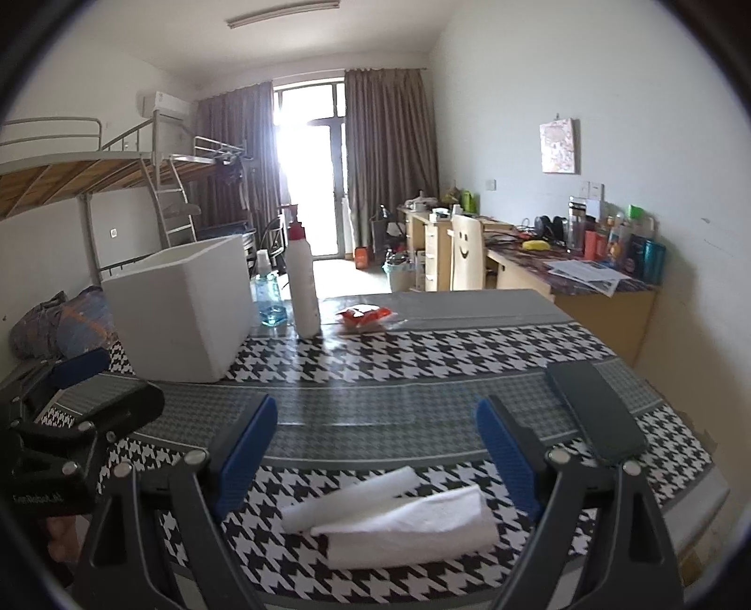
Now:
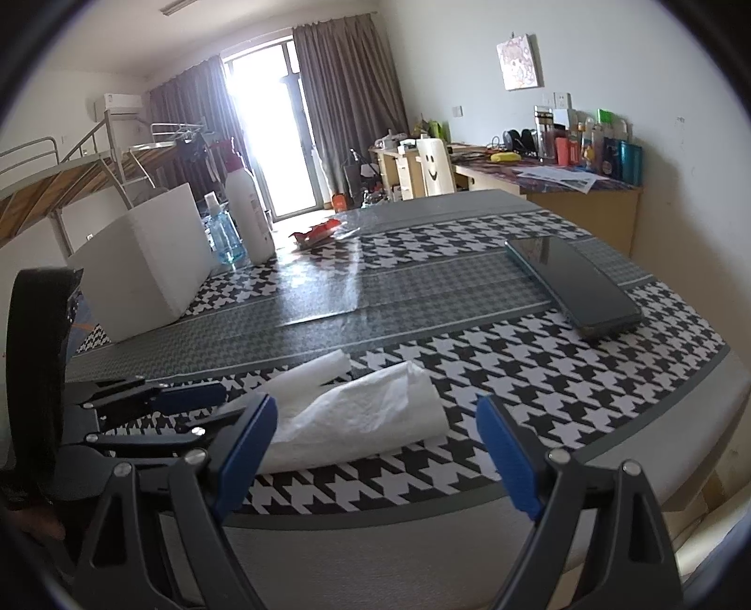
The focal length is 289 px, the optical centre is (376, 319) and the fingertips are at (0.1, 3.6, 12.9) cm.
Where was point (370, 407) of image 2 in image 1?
[445, 515]
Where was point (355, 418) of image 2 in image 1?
[432, 521]
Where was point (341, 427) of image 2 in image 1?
[419, 528]
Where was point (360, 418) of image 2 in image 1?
[436, 522]
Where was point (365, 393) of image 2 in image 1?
[441, 504]
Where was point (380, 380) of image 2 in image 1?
[454, 496]
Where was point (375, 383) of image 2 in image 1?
[450, 498]
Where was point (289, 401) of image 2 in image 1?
[369, 507]
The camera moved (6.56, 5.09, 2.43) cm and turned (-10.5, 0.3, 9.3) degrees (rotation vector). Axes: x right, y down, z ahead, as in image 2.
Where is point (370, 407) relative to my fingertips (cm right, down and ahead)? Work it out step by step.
Match in image 1: (445, 515)
Lens distortion: too large to triangulate
Depth: about 14.2 cm
Right of the camera: about -0.3 cm
Down from the camera: about 4.5 cm
Offset = (right, down, depth) - fingertips = (-0.3, 4.5, 14.2) - (0.1, 3.6, 12.9) = (-0.4, 0.9, 1.3) cm
Is that point where the fingertips would close? maybe
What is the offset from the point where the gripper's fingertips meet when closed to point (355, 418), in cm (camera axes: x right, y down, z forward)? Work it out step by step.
Match in image 1: (432, 521)
Lens distortion: too large to triangulate
Depth: about 13.9 cm
Right of the camera: about -1.0 cm
Down from the camera: about 5.0 cm
Offset = (right, down, depth) - fingertips = (-1.0, 5.0, 13.9) - (0.1, 3.6, 12.9) = (-1.1, 1.4, 1.0) cm
Is that point where the fingertips would close? maybe
